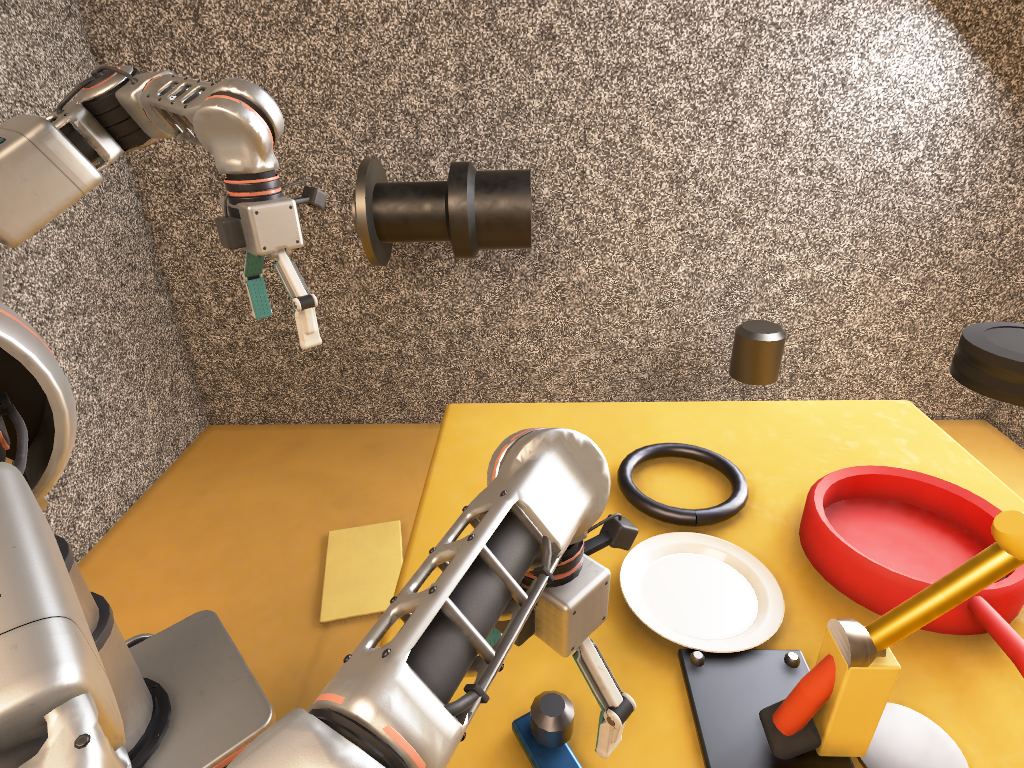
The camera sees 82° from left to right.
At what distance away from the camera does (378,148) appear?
2.175m

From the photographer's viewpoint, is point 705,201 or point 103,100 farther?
point 705,201

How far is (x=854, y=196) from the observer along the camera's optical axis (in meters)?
2.189

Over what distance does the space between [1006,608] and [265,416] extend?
2675mm

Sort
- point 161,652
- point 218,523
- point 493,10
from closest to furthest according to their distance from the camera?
point 161,652, point 493,10, point 218,523

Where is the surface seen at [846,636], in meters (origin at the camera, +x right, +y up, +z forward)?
(0.290, -0.219, 0.511)

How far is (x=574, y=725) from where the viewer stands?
24.15 inches

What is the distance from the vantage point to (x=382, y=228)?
77.42 inches

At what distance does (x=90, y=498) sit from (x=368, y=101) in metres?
1.692

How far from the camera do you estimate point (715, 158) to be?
2.147 meters

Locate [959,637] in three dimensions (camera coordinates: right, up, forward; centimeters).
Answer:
(52.6, -29.8, 69.3)

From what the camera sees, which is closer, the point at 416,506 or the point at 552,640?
the point at 552,640

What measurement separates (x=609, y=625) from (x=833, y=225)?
6.820ft

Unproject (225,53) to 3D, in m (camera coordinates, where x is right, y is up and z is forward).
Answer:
(-0.996, 1.149, 2.051)

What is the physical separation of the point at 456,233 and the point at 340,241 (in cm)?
66.9

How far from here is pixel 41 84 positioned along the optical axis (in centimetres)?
185.2

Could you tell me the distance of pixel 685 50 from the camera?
199.4 cm

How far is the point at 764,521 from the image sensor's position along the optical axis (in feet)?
2.892

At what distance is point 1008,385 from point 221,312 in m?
2.598

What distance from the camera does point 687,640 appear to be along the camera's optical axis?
0.680 meters

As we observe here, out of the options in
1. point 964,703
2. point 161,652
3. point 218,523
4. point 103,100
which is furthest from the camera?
point 218,523

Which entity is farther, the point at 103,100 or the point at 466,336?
the point at 466,336

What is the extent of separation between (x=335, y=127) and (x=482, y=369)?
1.099 metres
